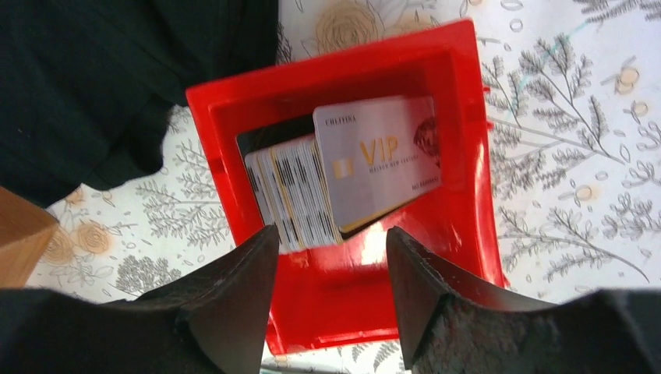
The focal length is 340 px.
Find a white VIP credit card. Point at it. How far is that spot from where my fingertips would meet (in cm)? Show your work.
Where the fingertips would meet: at (331, 232), depth ≈ 14.9 cm
White VIP credit card: at (377, 139), depth ≈ 16.9 cm
Forward = object depth - fingertip depth = 16.9 - 14.9 = 2.0 cm
Right of the fingertips ≈ 2.3 cm
Down from the fingertips ≈ -4.4 cm
Straight-line distance = √(forward² + right² + down²) = √(2.0² + 2.3² + (-4.4)²) = 5.4 cm
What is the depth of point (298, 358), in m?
0.278
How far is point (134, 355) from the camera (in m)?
0.050
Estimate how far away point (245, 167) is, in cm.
16.1
